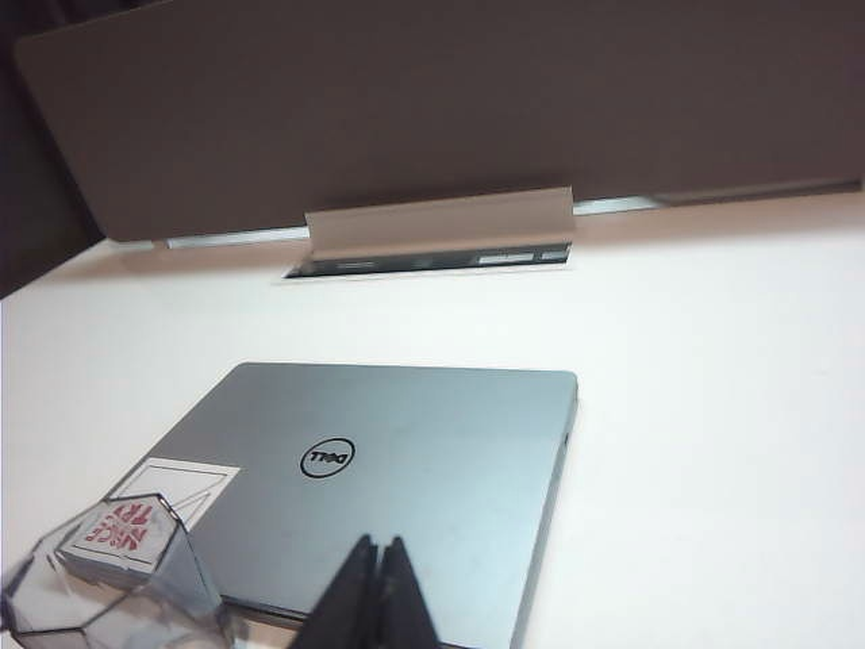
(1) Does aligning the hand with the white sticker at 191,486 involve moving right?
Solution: No
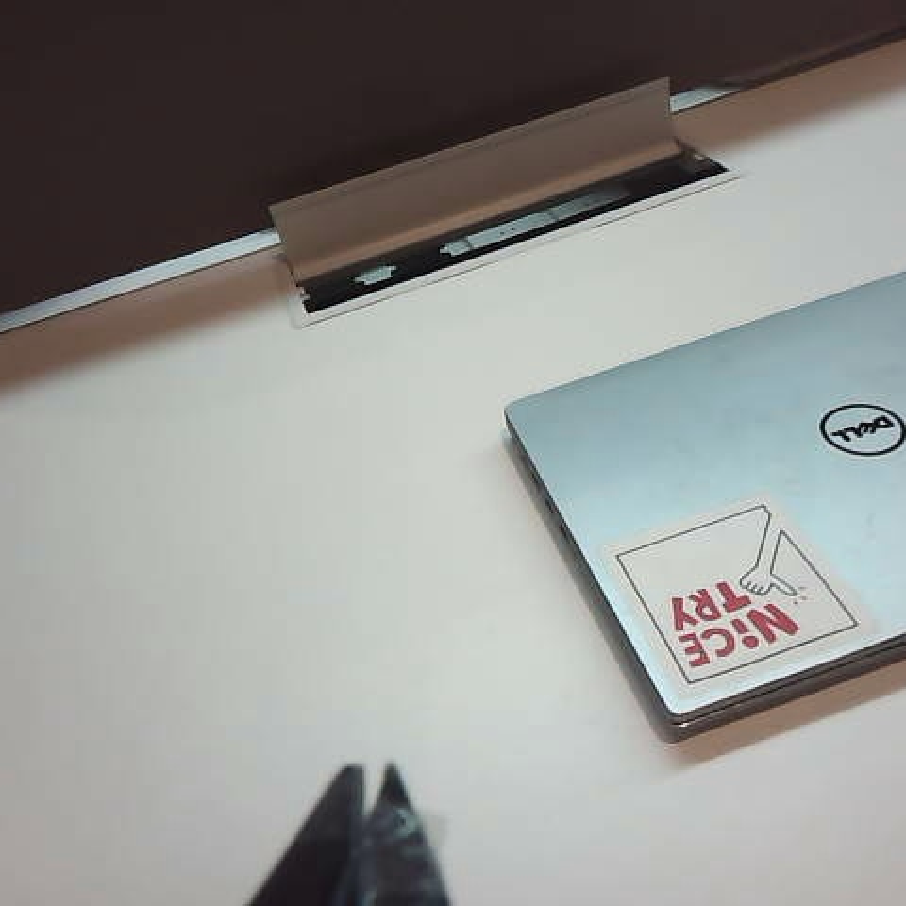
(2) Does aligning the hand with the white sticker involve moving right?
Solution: Yes
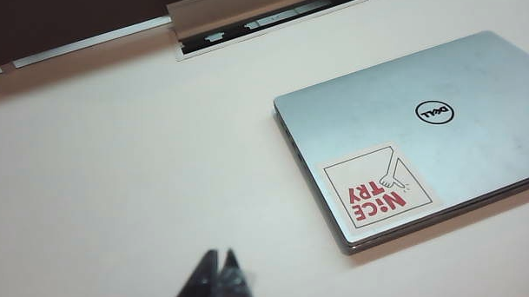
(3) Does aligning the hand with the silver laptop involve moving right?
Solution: Yes
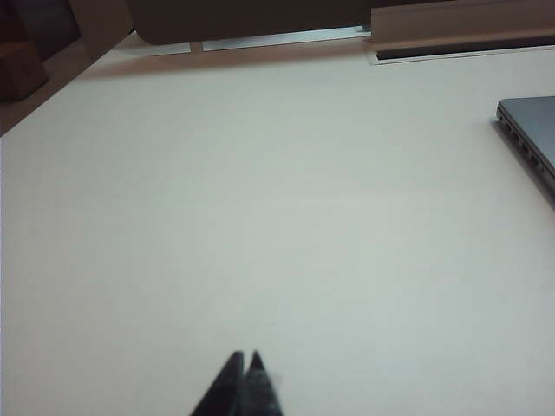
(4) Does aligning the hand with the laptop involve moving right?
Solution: Yes
